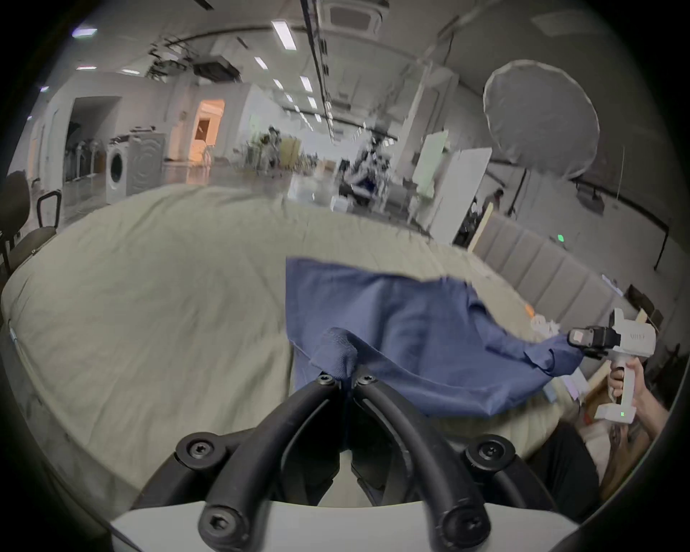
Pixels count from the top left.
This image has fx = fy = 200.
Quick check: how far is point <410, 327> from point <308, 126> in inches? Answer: 316.8
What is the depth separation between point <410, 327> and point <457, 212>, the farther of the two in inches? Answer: 93.3
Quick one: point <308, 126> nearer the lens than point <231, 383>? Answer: no
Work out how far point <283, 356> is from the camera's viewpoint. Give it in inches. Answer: 9.7
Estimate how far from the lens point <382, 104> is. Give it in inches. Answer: 228.6
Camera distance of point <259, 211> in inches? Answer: 27.7
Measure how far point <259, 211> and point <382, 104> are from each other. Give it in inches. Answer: 324.2
